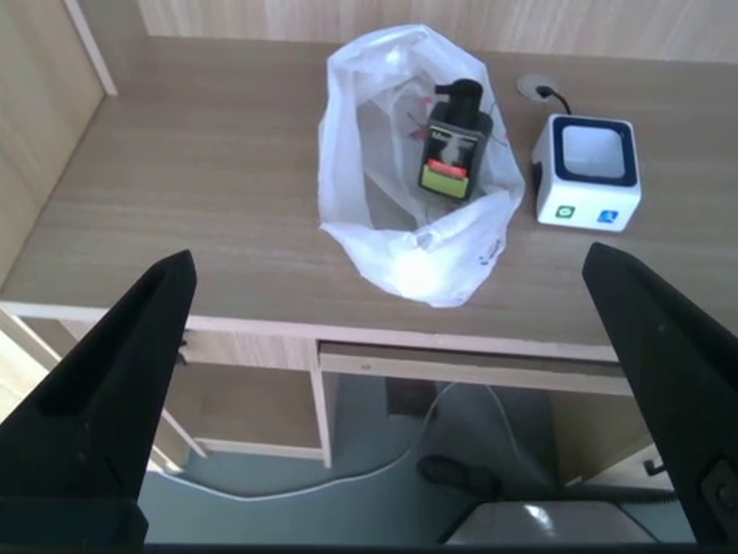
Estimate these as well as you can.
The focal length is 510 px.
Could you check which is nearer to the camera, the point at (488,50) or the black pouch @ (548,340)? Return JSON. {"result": null}
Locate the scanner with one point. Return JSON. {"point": [585, 170]}
